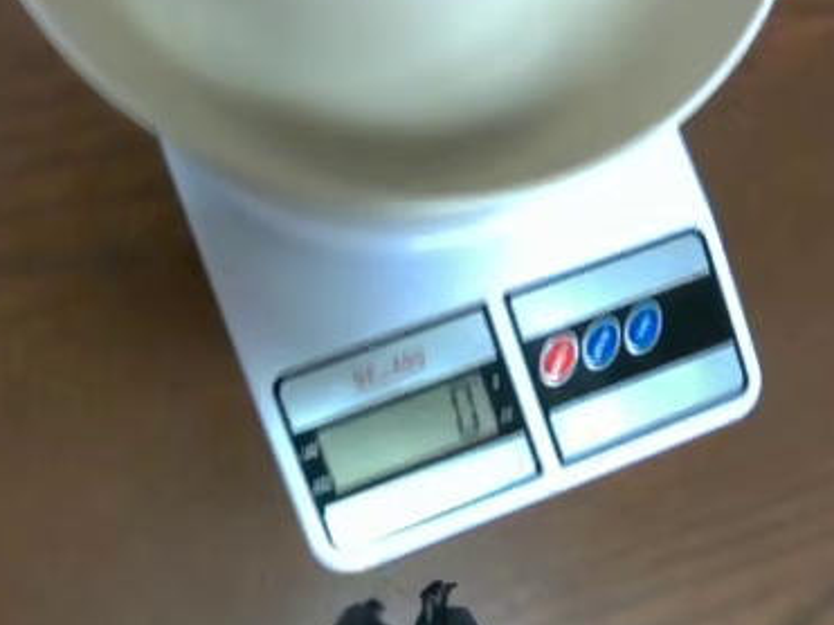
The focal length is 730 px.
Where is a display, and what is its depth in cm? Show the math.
Position in the image: (432, 423)
Edge pixels: (327, 463), (491, 401)
Size in the image = sqrt((491 - 327)**2 + (463 - 401)**2) = 175 px
Actual size ~ 5.2 cm
Depth = focal length * actual size / size in the image = 730 * 5.2 / 175 = 21.7 cm
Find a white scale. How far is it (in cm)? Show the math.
Position in the image: (497, 349)
Edge pixels: (242, 369), (707, 200)
Size in the image = sqrt((707 - 242)**2 + (369 - 200)**2) = 495 px
Actual size ~ 15.2 cm
Depth = focal length * actual size / size in the image = 730 * 15.2 / 495 = 22.4 cm
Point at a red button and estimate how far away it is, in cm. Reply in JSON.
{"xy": [563, 347], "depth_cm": 22.3}
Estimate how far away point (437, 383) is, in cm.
21.8
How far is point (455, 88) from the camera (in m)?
0.20
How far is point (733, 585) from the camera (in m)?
0.24
